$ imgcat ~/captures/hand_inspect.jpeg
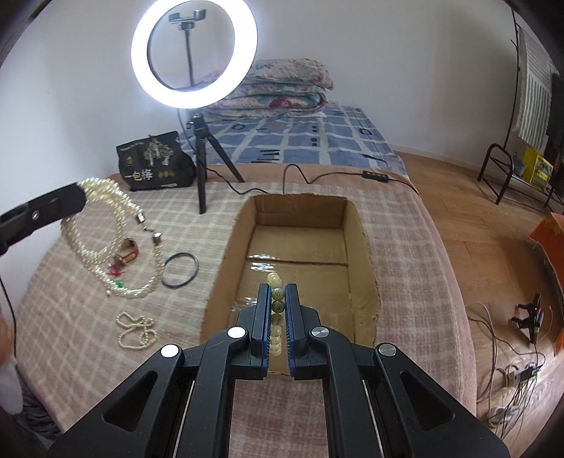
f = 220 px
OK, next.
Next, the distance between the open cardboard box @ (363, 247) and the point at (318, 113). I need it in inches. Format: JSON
{"value_in": 40.5}
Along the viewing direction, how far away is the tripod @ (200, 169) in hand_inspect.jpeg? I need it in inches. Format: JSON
{"value_in": 16.3}
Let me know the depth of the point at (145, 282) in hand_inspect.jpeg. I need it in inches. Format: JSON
{"value_in": 12.1}
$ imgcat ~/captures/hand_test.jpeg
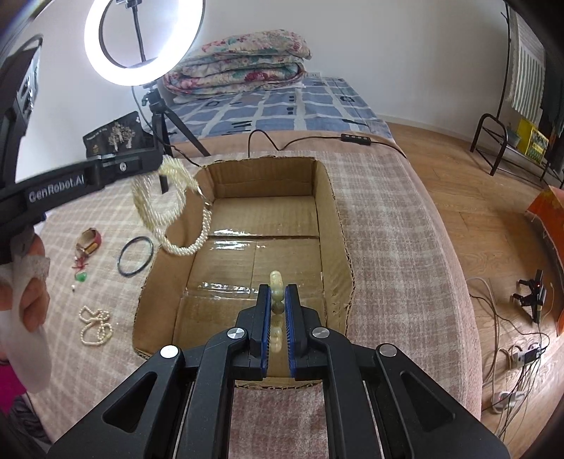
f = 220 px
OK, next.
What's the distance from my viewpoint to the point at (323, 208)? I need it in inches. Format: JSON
{"value_in": 10.0}
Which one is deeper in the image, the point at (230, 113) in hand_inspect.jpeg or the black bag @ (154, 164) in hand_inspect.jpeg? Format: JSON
{"value": "point at (230, 113) in hand_inspect.jpeg"}
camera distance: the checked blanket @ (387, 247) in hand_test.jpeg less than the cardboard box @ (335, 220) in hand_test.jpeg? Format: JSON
{"value": false}
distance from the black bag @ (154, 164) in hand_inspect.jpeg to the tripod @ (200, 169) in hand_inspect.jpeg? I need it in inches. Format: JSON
{"value_in": 7.1}
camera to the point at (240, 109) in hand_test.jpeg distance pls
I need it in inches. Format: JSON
{"value_in": 27.4}
